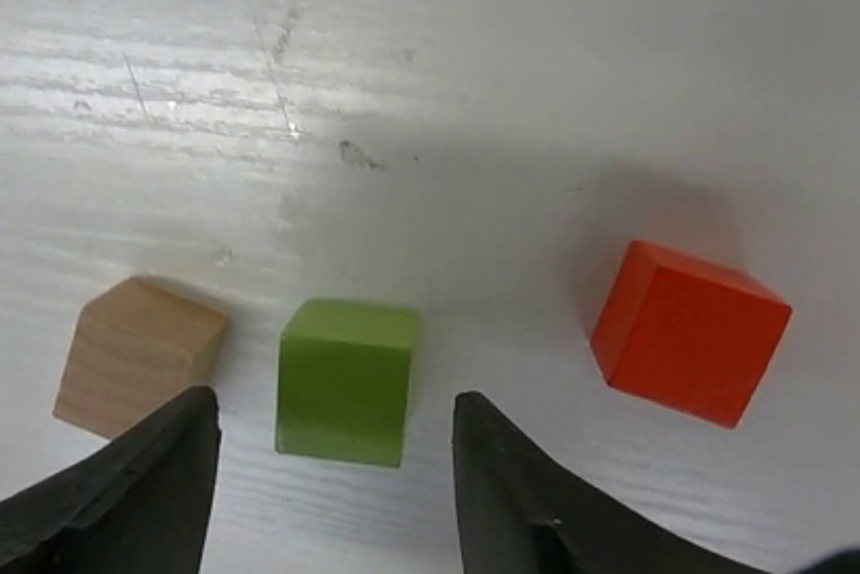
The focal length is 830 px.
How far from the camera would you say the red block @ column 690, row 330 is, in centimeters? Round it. 14 centimeters.
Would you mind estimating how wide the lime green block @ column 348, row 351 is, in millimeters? 24 millimeters.
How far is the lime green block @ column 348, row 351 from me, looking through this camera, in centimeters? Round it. 15 centimeters.
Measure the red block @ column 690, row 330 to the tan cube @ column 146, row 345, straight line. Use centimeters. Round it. 10 centimeters.
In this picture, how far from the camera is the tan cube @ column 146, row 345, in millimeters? 159 millimeters.
